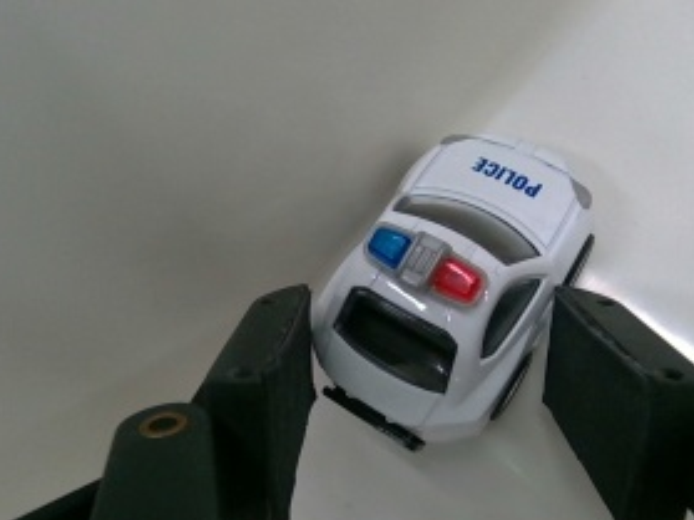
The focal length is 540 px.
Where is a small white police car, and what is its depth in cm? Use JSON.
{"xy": [431, 312], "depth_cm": 9.3}
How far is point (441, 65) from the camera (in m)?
0.11
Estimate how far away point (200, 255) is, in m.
0.10
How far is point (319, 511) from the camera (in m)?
0.12
